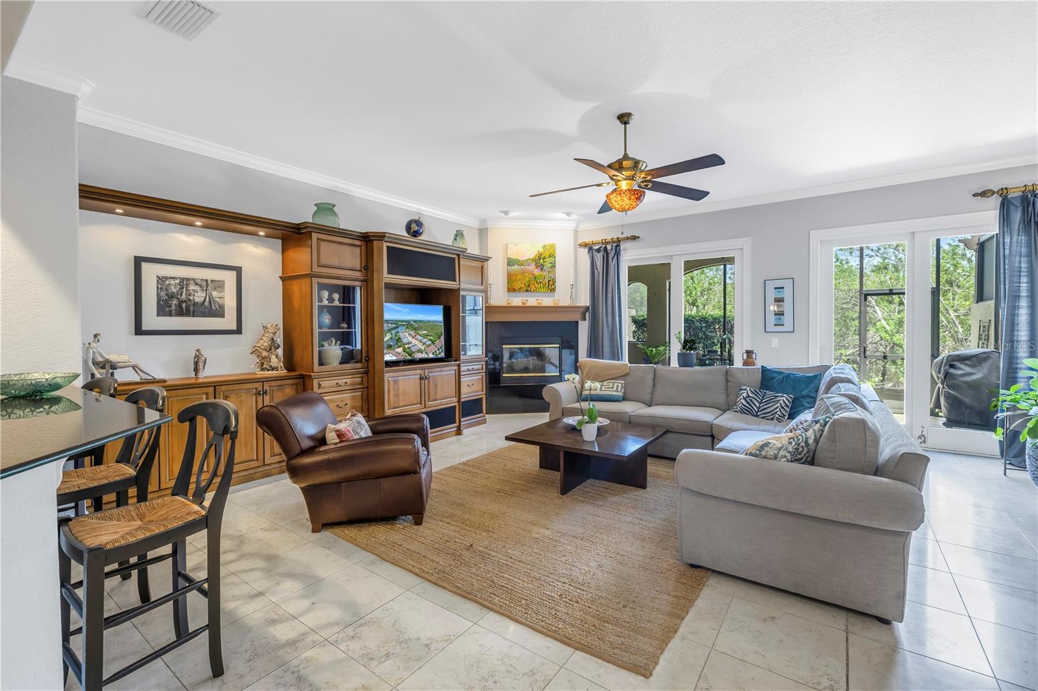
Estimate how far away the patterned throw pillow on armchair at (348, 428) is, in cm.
317.2
